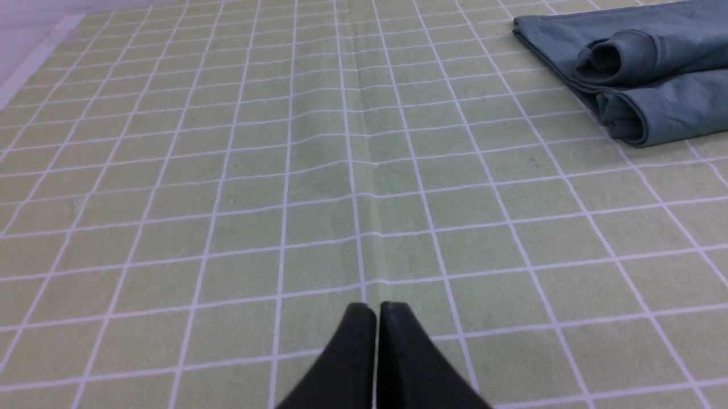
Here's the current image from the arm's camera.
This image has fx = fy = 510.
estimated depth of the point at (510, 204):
32.5 cm
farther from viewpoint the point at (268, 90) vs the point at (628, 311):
The point at (268, 90)
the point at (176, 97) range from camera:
47.0 cm
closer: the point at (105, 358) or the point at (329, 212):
The point at (105, 358)
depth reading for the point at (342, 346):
9.2 cm
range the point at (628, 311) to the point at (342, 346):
21.7 cm
